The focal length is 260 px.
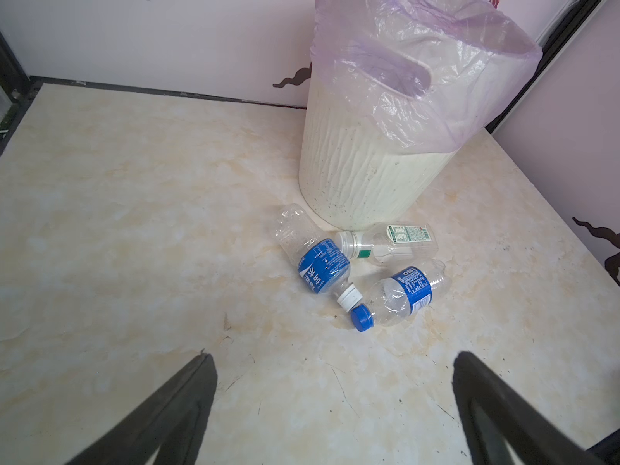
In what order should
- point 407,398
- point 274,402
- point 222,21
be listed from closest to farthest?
point 274,402 → point 407,398 → point 222,21

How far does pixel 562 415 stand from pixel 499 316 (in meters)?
0.138

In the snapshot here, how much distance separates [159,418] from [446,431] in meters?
0.371

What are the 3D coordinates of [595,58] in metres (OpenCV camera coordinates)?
(0.717, -0.407, 0.575)

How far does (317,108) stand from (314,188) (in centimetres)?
12.4

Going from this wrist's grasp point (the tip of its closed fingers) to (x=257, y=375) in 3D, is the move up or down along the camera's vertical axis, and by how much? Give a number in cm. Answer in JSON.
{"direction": "down", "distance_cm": 10.7}

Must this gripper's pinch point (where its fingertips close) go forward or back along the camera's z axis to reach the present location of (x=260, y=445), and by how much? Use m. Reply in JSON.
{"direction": "forward", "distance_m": 0.188}

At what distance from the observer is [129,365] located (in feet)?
0.984

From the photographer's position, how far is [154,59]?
1.737ft

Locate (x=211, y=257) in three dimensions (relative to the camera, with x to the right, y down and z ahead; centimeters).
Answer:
(-13.7, 3.1, 38.1)

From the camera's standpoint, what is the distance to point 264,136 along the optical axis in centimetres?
54.0

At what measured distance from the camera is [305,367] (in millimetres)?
329

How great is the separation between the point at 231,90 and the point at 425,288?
0.567 meters

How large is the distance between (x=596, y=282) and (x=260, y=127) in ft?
2.592

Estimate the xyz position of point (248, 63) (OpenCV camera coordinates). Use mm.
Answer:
(-131, -345, 567)

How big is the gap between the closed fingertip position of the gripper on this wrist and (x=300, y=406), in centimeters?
25.2

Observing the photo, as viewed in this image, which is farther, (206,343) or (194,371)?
(206,343)

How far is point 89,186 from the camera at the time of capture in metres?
0.402

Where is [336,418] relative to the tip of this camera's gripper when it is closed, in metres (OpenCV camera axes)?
(0.024, 0.152, 0.210)

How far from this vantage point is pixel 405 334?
14.70 inches

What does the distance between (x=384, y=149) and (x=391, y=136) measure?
0.119ft

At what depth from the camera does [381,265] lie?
415 mm

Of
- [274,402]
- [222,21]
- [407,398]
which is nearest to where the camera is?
[274,402]

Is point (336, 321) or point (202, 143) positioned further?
point (202, 143)

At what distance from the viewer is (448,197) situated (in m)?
0.564

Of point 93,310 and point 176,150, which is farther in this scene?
point 176,150

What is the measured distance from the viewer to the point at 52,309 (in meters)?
0.315
